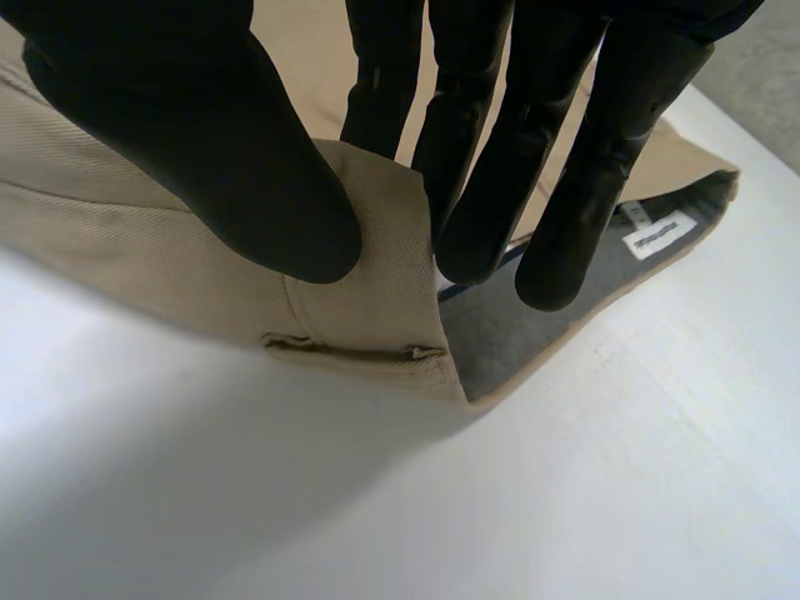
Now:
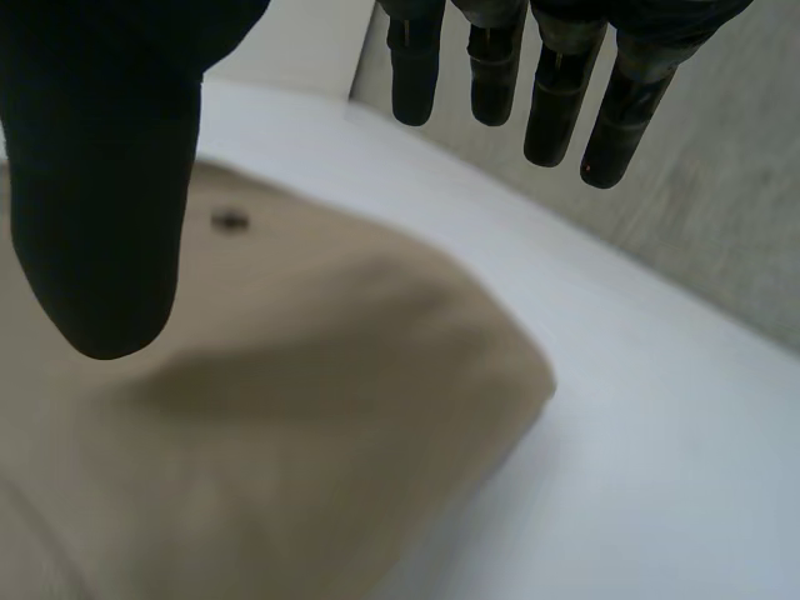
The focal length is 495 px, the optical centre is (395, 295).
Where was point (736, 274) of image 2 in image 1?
[753, 75]
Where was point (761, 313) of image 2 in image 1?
[763, 116]
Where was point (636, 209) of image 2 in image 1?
out of view
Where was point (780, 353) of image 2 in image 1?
[766, 153]
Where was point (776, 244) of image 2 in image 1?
out of view
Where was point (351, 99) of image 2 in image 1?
out of view
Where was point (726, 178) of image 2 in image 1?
out of view
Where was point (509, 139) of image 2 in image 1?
out of view
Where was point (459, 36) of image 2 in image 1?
out of view
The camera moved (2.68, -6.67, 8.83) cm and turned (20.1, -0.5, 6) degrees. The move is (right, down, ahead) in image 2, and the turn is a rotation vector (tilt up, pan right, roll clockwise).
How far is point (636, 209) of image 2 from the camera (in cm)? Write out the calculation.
Same point in image 1: out of view, so can't triangulate
Depth by eye ≈ 63.0 cm
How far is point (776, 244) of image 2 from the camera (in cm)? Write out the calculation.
Same point in image 1: out of view, so can't triangulate
Depth by eye ≈ 53.7 cm
